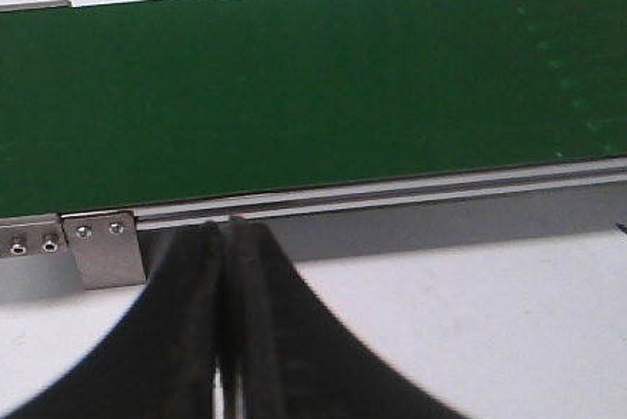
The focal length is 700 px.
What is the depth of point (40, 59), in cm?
40.2
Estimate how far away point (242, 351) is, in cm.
8.7
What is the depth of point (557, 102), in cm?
36.9
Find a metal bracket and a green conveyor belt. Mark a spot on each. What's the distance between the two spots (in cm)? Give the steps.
Metal bracket: at (103, 248), depth ≈ 35.2 cm
Green conveyor belt: at (173, 99), depth ≈ 37.8 cm
Gap in the image plane ≈ 8.2 cm
Depth gap = 37.8 - 35.2 = 2.6 cm
Straight-line distance = √(gap in the image plane² + depth gap²) = √(8.2² + 2.6²) = 8.6 cm
